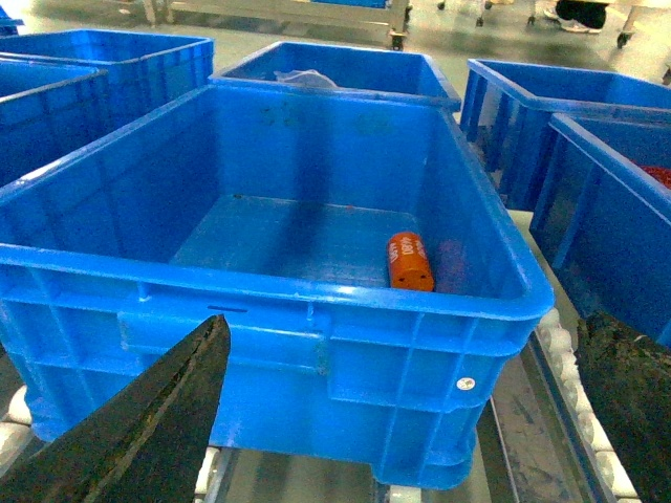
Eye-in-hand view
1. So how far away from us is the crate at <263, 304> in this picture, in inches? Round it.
8 inches
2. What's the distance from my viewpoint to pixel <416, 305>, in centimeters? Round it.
19 centimeters
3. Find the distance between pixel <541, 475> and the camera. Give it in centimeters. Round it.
28 centimeters
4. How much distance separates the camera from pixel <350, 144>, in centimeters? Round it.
58 centimeters
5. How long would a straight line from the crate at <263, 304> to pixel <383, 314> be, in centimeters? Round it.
6 centimeters
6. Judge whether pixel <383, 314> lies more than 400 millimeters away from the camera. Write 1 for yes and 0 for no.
0
